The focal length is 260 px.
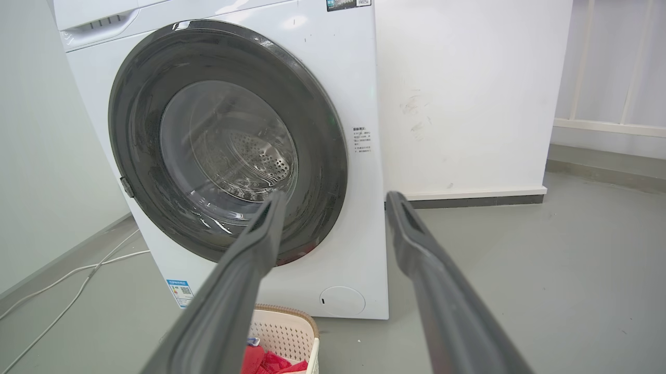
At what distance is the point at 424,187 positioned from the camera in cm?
110.2

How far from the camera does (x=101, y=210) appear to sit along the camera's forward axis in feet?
3.972

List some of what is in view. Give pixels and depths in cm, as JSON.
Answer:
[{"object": "door", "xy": [140, 130], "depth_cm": 50.5}, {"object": "white wall", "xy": [468, 104], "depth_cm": 93.5}]

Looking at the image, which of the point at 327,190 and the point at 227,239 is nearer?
the point at 327,190

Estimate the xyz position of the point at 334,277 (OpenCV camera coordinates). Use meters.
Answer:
(0.010, 0.217, 0.607)

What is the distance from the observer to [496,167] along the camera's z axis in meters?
1.013

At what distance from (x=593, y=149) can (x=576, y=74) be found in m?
0.400

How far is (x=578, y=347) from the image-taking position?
535mm

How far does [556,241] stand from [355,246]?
0.765 m

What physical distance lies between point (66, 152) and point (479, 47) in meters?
1.683

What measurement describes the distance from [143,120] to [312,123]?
13.55 inches

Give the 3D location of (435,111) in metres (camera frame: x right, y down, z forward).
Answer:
(0.397, -0.279, 0.964)

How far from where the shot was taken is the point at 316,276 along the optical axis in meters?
0.612

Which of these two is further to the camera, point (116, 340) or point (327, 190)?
point (116, 340)

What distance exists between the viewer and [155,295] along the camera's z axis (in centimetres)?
87.3

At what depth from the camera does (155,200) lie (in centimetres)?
55.8

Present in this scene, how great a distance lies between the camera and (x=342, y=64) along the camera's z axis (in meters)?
0.408
